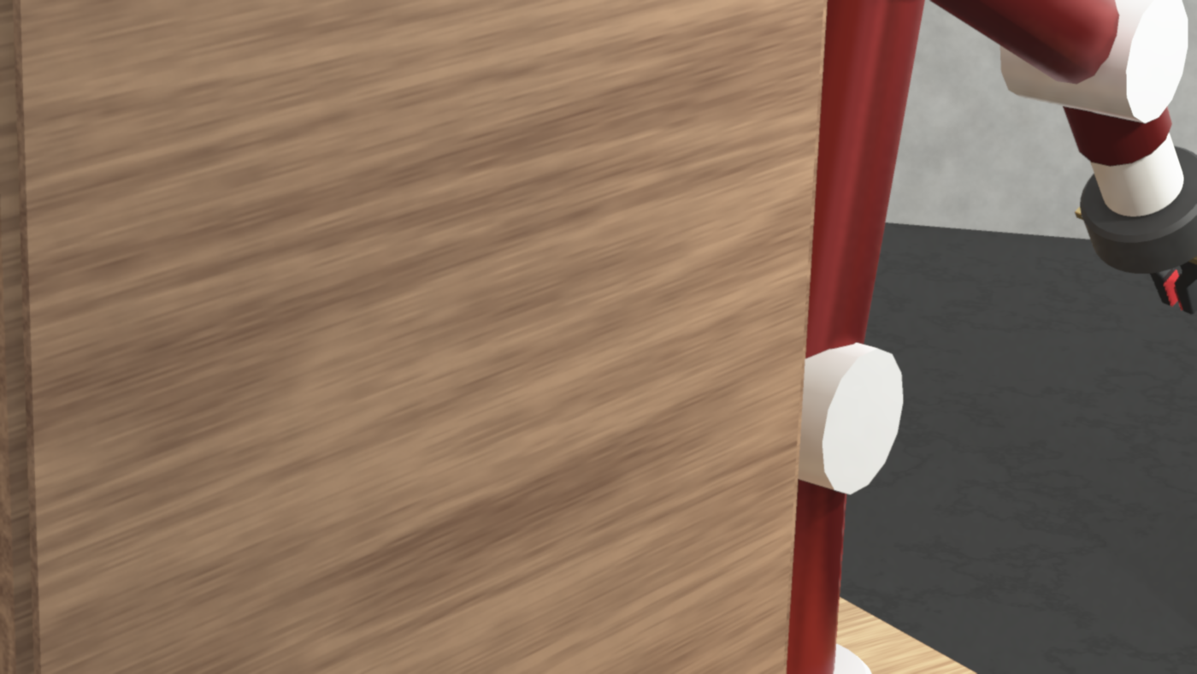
Camera-to-spot at pixel [634, 7] range?
[a] 2.3 m
[b] 1.2 m
[c] 0.6 m
Answer: [b] 1.2 m
What distance is the spot at pixel [846, 562] from the camera at?
[a] 9.6 m
[b] 5.7 m
[c] 3.4 m
Answer: [c] 3.4 m
distance from camera to the spot at pixel [796, 668]?
[a] 4.5 m
[b] 2.6 m
[c] 7.9 m
[d] 1.5 m
Answer: [d] 1.5 m
how far between the spot at pixel [846, 562] and the spot at pixel [784, 661]
[a] 2.0 m
[b] 1.2 m
Answer: [a] 2.0 m
Quick one: depth of the spot at pixel [749, 644]?
[a] 1.3 m
[b] 2.3 m
Answer: [a] 1.3 m
